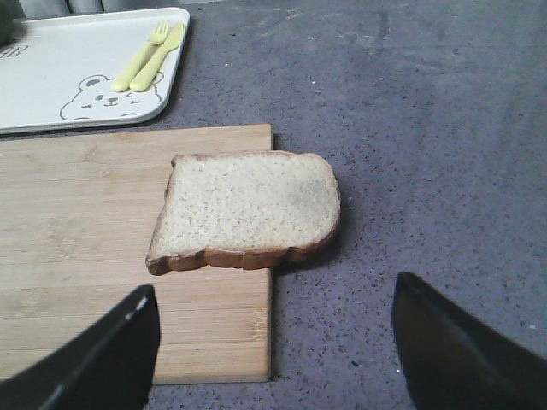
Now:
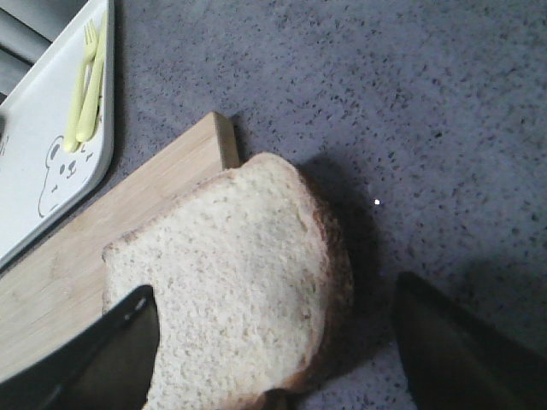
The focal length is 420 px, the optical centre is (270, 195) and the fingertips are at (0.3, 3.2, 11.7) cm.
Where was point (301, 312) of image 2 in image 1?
[318, 223]
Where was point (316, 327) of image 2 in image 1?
[325, 230]
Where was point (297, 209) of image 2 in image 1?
[326, 184]
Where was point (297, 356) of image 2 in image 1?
[311, 238]
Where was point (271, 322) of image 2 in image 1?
[299, 222]
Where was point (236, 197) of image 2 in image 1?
[290, 166]
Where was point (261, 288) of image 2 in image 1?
[297, 207]
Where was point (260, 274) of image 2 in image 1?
[298, 202]
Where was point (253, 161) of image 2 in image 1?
[307, 154]
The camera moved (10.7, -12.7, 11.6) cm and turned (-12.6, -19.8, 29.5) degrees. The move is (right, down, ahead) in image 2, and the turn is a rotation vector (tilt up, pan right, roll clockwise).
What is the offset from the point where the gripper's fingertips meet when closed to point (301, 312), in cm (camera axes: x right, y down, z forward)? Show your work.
Same point in image 1: (318, 223)
Lens distortion: small
With the camera's turn undone = (318, 223) rotated by (12.6, 19.8, -29.5) degrees = (457, 60)
Parallax in y = 60 - 312 = -252 px
Pixels from centre = 60 - 195 = -135 px
Depth = (focal length × move down - pixels from centre × move ahead) / parallax = (420 × (-12.7) - (-135) × 11.6) / (-252) = (-5334 - (-1566)) / (-252) = -3768 / (-252) = 15.0 cm
Right of the camera = (x - centre x) × depth / focal length = (301 - 270) × 15.0 / 420 = 1.1 cm
Down from the camera = (y - centre y) × depth / focal length = (312 - 195) × 15.0 / 420 = 4.2 cm
Offset = (right, down, depth) - fingertips = (1.1, 4.2, 15.0) - (0.3, 3.2, 11.7) = (0.8, 1.0, 3.3) cm
Between the fingers? no
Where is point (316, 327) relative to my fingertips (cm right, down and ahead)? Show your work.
Same point in image 1: (325, 230)
Lens distortion: small
With the camera's turn undone = (325, 230) rotated by (12.6, 19.8, -29.5) degrees = (469, 63)
Parallax in y = 63 - 327 = -264 px
Pixels from centre = 63 - 195 = -132 px
Depth = (focal length × move down - pixels from centre × move ahead) / parallax = (420 × (-12.7) - (-132) × 11.6) / (-264) = (-5334 - (-1531.2)) / (-264) = -3802.8 / (-264) = 14.4 cm
Right of the camera = (x - centre x) × depth / focal length = (316 - 270) × 14.4 / 420 = 1.6 cm
Down from the camera = (y - centre y) × depth / focal length = (327 - 195) × 14.4 / 420 = 4.5 cm
Offset = (right, down, depth) - fingertips = (1.6, 4.5, 14.4) - (0.3, 3.2, 11.7) = (1.3, 1.3, 2.7) cm
Between the fingers? no
